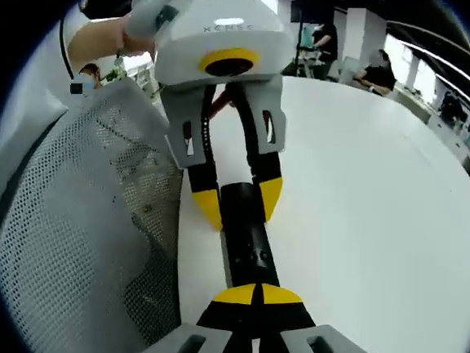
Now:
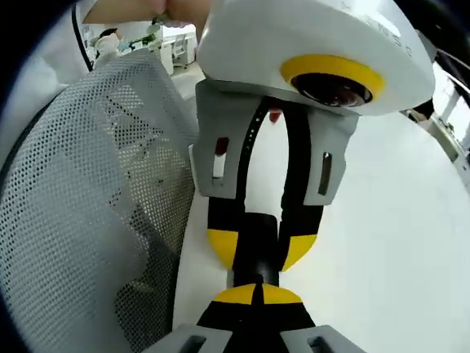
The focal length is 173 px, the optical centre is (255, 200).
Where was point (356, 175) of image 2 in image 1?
[318, 143]
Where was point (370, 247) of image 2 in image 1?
[346, 194]
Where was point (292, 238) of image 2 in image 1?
[261, 184]
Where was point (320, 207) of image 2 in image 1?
[274, 153]
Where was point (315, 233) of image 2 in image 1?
[279, 176]
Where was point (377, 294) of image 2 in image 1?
[367, 233]
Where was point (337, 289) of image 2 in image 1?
[323, 233]
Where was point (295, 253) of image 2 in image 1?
[270, 200]
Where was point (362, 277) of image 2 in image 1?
[346, 220]
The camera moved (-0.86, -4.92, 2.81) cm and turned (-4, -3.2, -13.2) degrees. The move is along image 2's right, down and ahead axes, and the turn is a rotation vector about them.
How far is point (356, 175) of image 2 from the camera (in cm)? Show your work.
Match in image 1: (318, 143)
Lens distortion: too large to triangulate
Estimated depth ≈ 22.9 cm
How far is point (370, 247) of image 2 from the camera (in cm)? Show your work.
Match in image 1: (346, 194)
Lens distortion: too large to triangulate
Estimated depth ≈ 16.9 cm
